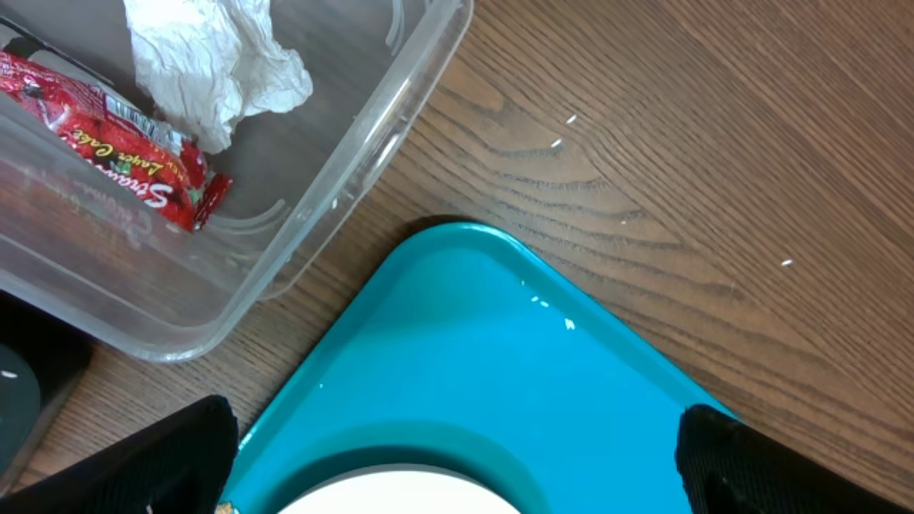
How would you describe where the red wrapper is, relative to the fingers, on all three gripper axes? Use a full sentence.
The arm brings its fingertips to the red wrapper by translating the gripper 13.5cm to the left, 3.1cm up and 12.1cm forward.
